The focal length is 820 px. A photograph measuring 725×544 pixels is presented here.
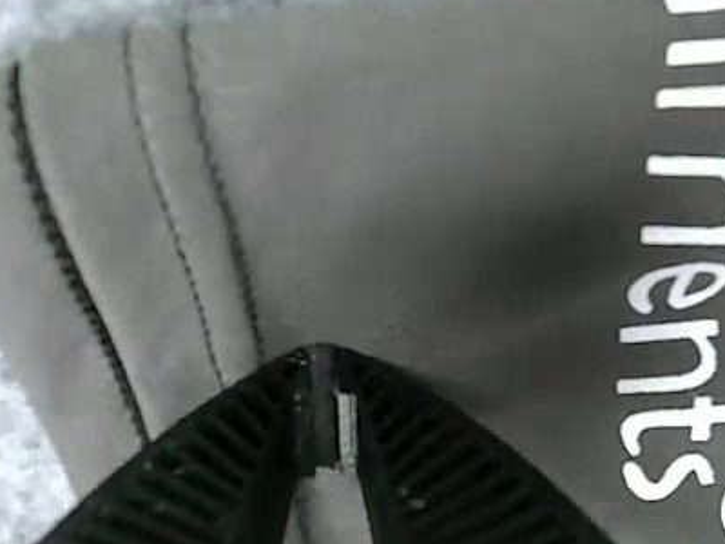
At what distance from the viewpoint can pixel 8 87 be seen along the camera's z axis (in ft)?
0.332

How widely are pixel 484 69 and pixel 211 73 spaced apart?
0.110 ft

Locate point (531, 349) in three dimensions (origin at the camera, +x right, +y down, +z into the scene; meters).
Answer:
(0.024, 0.011, 0.119)

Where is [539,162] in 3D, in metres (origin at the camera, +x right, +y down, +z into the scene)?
(0.023, -0.014, 0.105)

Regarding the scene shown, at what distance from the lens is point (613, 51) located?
0.098 meters

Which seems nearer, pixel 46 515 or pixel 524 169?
pixel 524 169

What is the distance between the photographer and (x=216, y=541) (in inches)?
3.52

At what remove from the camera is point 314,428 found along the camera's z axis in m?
0.118

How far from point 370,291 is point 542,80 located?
3.7 cm

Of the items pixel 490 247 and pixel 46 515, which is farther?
pixel 46 515

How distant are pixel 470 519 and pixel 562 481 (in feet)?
0.135

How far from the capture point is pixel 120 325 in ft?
0.377

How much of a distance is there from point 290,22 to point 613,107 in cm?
4.1

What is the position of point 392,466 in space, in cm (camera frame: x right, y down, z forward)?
(0.4, 2.3, 10.0)

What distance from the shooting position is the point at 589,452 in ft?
0.410

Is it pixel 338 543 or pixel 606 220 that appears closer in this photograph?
pixel 606 220

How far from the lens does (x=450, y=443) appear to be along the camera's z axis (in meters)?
0.103

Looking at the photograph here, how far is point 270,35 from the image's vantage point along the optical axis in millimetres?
98

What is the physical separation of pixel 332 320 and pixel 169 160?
0.032m

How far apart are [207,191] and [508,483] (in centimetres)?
5.2

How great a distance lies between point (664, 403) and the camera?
121 mm
